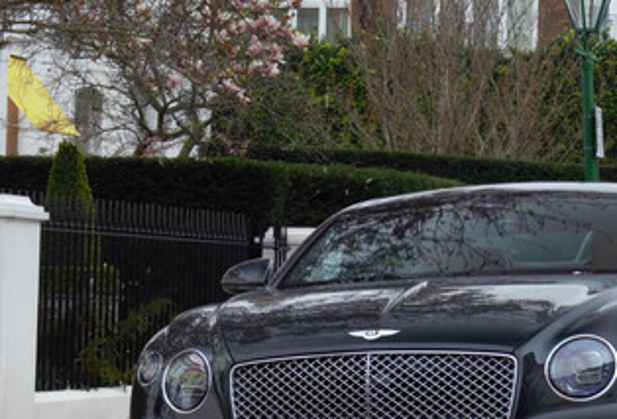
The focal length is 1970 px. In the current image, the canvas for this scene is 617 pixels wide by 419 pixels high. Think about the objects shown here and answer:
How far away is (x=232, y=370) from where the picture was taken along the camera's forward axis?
7414 millimetres

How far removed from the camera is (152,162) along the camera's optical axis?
1961cm

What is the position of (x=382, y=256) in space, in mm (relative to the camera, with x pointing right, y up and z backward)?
(321, -206, -8593)

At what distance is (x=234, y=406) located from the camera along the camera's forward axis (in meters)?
7.37

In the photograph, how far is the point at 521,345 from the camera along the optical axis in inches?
282

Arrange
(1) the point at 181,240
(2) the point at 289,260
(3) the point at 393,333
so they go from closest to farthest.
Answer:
(3) the point at 393,333 → (2) the point at 289,260 → (1) the point at 181,240

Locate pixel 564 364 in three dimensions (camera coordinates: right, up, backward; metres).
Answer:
(0.94, -0.57, -7.16)

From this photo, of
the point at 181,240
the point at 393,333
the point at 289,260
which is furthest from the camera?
the point at 181,240

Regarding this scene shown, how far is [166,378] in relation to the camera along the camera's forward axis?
7.63 m

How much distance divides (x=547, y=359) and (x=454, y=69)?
2364cm

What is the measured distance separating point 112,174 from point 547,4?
1566cm

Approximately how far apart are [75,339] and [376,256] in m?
6.87

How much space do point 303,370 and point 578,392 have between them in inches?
40.1

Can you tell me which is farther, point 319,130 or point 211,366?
point 319,130

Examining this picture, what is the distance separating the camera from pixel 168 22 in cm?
1638

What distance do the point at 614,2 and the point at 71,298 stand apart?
30.4 metres

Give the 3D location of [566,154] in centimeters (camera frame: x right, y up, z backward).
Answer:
(433, 92, -3293)

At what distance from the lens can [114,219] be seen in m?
15.4

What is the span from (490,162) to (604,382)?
1890 centimetres

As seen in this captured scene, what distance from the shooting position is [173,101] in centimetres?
2985

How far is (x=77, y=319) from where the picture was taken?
1511 cm

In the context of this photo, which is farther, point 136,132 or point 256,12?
point 136,132
